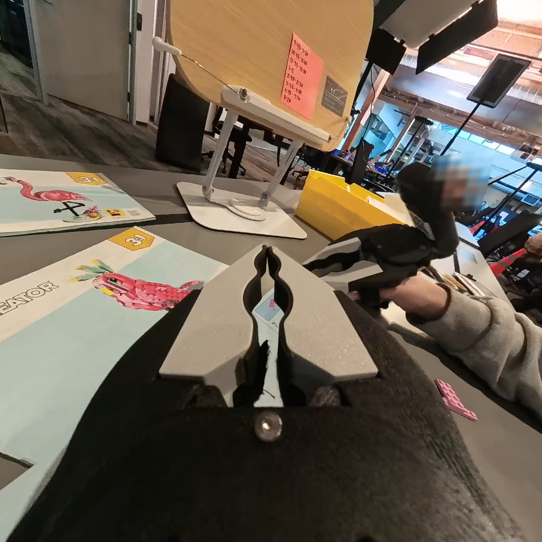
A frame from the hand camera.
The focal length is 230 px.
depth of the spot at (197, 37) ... 23.0 centimetres
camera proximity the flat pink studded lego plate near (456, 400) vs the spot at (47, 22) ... the flat pink studded lego plate near (456, 400)
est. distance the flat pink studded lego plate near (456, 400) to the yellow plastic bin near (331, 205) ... 36.9 centimetres
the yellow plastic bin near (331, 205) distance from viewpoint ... 47.7 centimetres
